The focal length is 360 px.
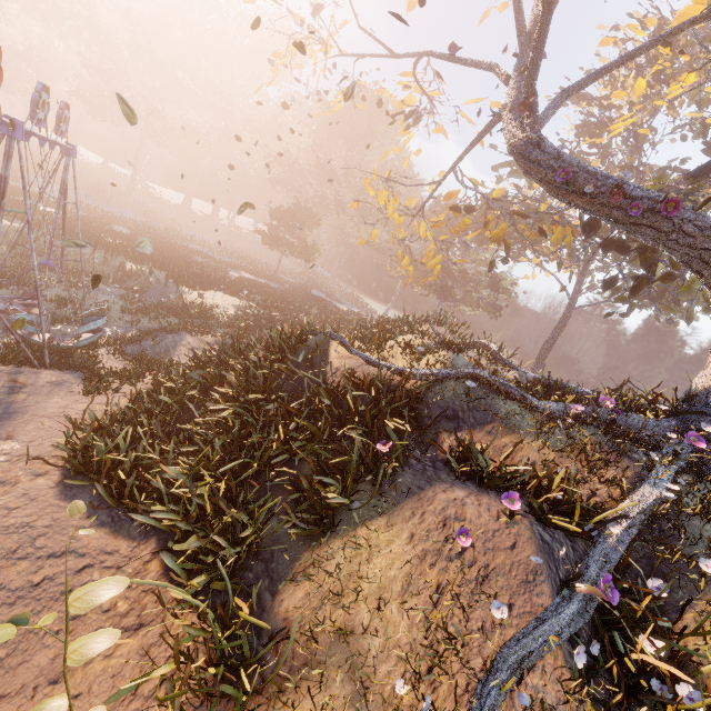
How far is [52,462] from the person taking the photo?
753 centimetres

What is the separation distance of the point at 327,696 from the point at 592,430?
793 cm

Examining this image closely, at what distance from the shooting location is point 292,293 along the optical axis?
34469mm

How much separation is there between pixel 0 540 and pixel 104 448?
86.0 inches

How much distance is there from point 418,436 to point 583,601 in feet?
13.3

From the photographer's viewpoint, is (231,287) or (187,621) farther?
(231,287)

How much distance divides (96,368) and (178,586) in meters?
8.69

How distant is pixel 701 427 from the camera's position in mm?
8352

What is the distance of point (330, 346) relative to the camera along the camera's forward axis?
9180 millimetres

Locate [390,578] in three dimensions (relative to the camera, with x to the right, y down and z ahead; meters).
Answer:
(0.54, 3.41, 5.44)

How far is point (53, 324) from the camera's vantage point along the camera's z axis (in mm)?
13438

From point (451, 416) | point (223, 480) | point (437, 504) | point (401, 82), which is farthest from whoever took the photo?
point (401, 82)

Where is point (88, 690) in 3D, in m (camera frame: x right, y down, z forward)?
(-3.55, 4.45, 4.72)

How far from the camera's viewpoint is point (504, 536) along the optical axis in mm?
5785

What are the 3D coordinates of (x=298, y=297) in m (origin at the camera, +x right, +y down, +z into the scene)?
(-5.62, -5.73, 34.91)

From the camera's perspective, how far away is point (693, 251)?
828 centimetres

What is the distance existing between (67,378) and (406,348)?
10.5 m

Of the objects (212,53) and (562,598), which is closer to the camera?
(562,598)

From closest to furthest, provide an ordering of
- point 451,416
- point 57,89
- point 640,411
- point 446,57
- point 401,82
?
point 451,416, point 640,411, point 446,57, point 401,82, point 57,89

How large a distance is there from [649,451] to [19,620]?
11657 mm

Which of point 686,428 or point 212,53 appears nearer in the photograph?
point 686,428

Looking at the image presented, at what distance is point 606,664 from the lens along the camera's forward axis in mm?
4973

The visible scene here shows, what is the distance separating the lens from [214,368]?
421 inches
